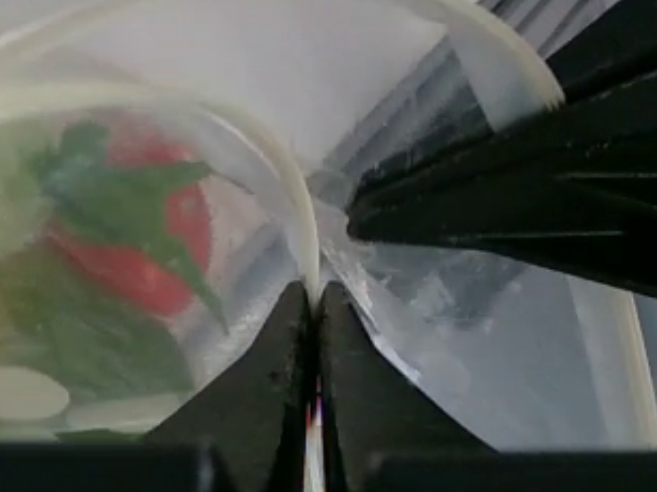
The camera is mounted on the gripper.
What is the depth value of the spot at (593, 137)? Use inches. Approximately 5.3 in
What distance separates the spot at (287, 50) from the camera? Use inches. Approximately 18.5 in
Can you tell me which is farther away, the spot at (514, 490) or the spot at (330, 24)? The spot at (330, 24)
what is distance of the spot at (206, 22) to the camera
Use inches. Approximately 16.9 in
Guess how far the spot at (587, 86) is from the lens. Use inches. Approximately 5.5 in
